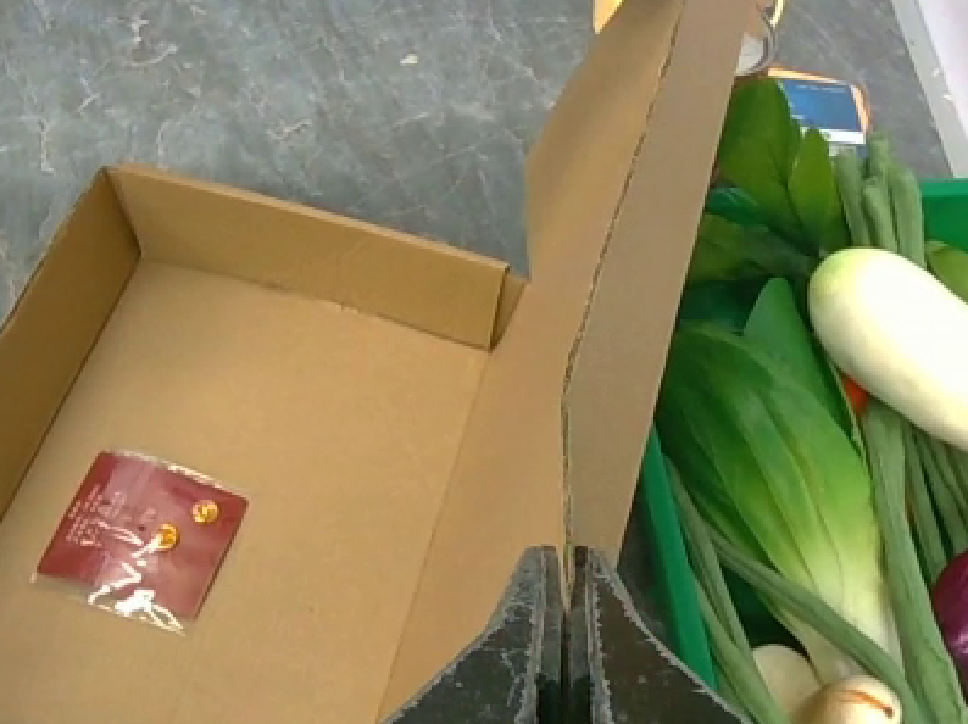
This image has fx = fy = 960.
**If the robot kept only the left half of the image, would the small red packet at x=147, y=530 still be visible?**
yes

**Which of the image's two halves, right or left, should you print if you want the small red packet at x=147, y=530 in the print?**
left

